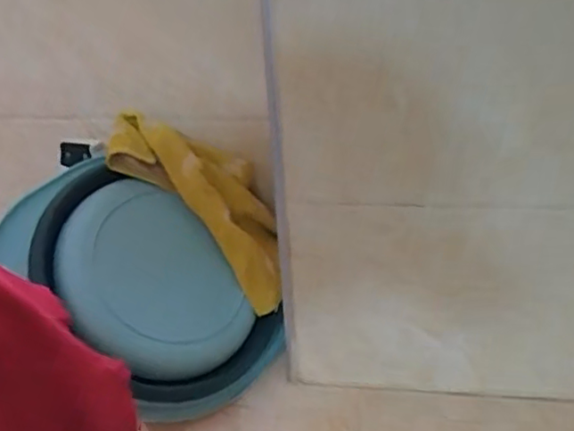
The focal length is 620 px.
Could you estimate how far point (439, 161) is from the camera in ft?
2.166

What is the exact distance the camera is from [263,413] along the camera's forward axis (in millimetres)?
824

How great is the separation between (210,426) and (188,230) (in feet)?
0.847

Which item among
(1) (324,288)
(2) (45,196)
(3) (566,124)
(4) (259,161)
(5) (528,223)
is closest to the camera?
(3) (566,124)

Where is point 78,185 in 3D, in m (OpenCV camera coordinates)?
(-0.292, -0.043, 0.875)

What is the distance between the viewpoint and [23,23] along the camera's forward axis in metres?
0.879

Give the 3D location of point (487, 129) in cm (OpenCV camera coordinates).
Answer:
(20.5, -8.8, 63.4)

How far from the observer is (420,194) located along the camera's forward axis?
68.7cm

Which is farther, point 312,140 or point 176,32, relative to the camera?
point 176,32

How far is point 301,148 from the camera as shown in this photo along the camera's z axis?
27.27 inches

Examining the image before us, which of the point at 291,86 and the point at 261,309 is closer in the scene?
the point at 291,86

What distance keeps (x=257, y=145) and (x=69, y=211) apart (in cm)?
29.6

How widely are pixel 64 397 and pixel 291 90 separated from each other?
0.380 m

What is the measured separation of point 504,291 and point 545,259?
6.1 cm

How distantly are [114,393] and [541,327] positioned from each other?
526 millimetres

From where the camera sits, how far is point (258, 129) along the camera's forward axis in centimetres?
95.2

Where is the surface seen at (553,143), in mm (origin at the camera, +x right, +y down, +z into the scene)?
(278, -75, 646)

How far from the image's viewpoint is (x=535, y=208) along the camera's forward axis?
68.5cm

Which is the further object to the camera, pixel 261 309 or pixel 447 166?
pixel 261 309

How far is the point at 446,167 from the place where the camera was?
2.180 ft

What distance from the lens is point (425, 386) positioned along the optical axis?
2.735 ft

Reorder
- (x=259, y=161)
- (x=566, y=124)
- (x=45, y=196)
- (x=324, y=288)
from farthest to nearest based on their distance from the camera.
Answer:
1. (x=259, y=161)
2. (x=45, y=196)
3. (x=324, y=288)
4. (x=566, y=124)

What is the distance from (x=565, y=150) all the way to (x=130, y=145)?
22.01 inches
